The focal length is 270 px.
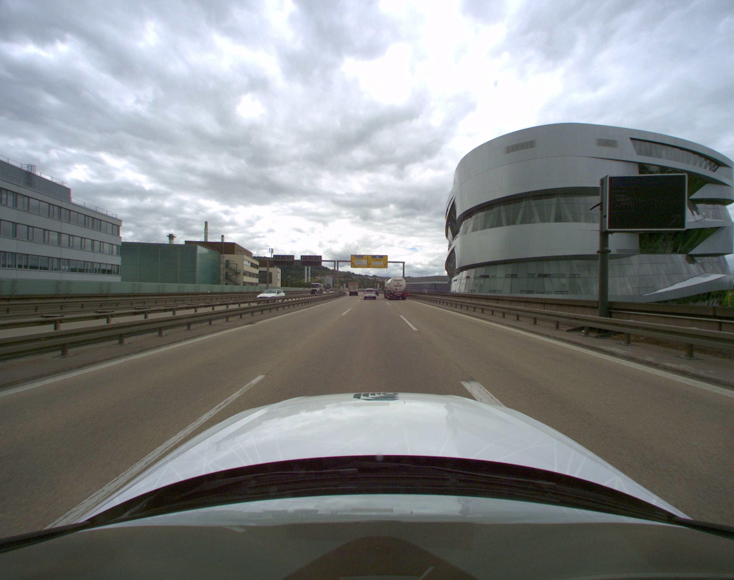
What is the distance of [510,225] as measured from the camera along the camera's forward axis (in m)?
60.8

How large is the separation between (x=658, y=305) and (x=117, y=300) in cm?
3205

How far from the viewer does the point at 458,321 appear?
1297 centimetres

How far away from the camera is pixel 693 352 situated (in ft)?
19.3

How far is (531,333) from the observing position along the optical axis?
9102 millimetres

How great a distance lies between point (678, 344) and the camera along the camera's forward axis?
6.47 m

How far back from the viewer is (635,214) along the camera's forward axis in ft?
26.1

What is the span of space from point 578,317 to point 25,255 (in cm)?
5714

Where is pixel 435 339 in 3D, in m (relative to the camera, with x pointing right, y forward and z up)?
(1.91, 8.21, -1.52)

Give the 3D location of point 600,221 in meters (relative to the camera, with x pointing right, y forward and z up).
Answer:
(6.85, 8.25, 1.99)

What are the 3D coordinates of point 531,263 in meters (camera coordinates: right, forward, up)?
(34.81, 60.09, 5.34)

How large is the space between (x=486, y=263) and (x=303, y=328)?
62.7 m

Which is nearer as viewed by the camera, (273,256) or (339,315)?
(339,315)

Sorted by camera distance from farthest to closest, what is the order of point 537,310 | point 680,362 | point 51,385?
point 537,310
point 680,362
point 51,385

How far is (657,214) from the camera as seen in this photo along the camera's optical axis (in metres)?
7.93

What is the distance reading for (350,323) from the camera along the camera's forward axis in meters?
12.8

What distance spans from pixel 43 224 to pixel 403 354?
55.5 m

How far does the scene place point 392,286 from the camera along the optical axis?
125 ft

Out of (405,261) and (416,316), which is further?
(405,261)

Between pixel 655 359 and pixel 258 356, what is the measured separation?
27.2 ft

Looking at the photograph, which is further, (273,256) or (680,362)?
(273,256)

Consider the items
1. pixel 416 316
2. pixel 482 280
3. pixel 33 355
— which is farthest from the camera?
pixel 482 280

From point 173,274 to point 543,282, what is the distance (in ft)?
315
